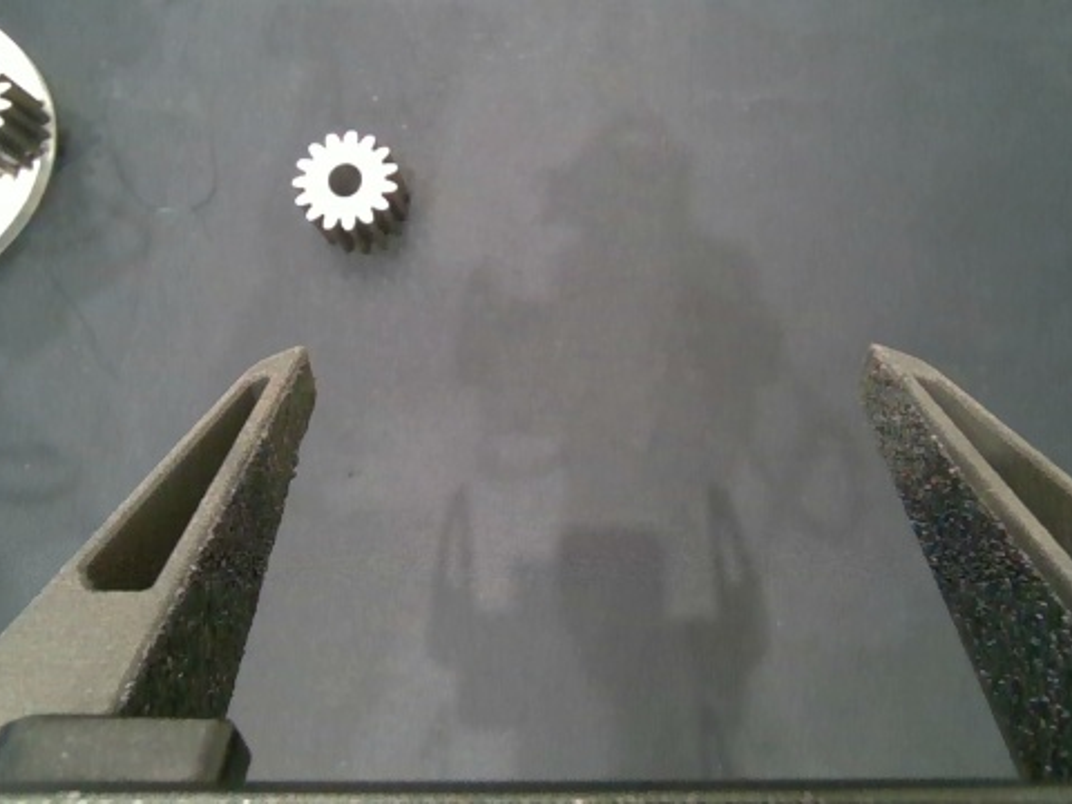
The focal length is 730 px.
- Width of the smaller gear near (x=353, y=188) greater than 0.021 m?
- yes
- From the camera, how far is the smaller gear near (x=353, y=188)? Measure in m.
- approx. 0.300 m
